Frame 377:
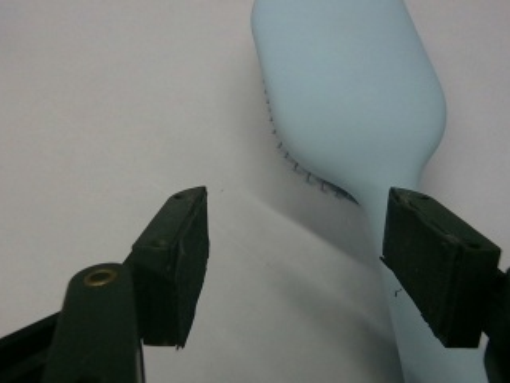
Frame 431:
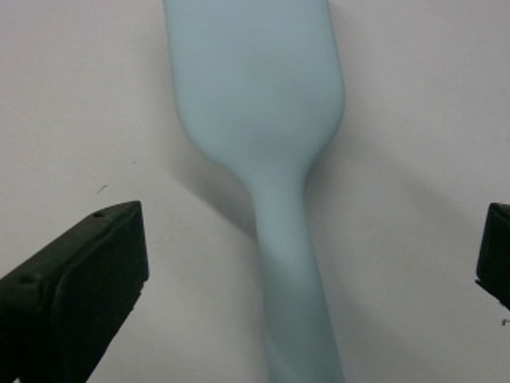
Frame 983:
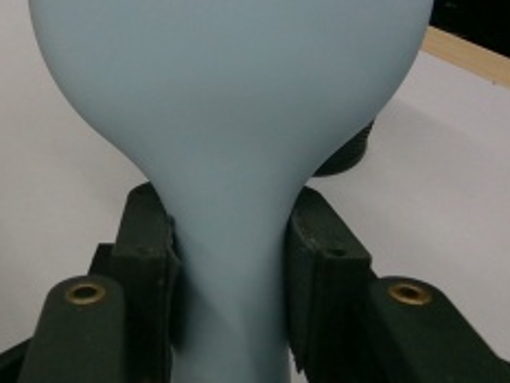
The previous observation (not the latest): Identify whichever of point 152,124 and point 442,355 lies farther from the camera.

point 152,124

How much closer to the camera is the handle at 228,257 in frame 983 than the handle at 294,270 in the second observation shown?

3.9 centimeters

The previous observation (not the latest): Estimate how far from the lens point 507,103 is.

16.9 centimeters

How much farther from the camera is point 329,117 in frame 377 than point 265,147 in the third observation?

4.6 centimeters

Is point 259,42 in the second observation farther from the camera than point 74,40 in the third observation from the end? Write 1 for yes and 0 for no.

0

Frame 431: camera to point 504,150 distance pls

16.3 centimeters

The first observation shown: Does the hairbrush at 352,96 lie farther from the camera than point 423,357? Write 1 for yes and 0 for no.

1

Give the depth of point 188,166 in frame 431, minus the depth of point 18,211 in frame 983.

-6.4 centimeters

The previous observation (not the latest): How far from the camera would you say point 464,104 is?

17.0 centimeters

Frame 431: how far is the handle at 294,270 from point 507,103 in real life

14.5 centimeters

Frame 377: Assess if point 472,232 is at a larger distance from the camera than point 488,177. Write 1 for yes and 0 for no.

0

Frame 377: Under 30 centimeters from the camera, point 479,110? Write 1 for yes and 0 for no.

1

